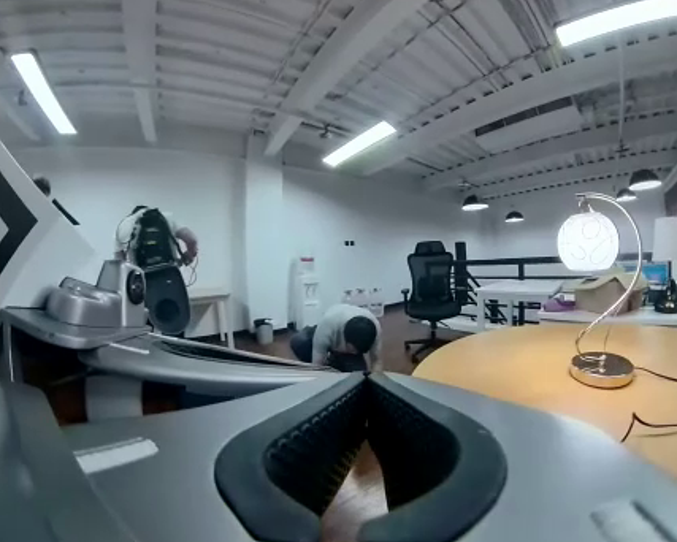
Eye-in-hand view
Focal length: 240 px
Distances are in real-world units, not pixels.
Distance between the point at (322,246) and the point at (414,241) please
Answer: roughly 2.22 m
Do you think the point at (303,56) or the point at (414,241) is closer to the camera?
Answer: The point at (303,56) is closer to the camera.
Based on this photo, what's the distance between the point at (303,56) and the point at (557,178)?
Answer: Roughly 5.44 m.
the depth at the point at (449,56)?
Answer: Approximately 1.65 m.
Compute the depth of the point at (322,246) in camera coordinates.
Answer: Looks like 4.00 m.
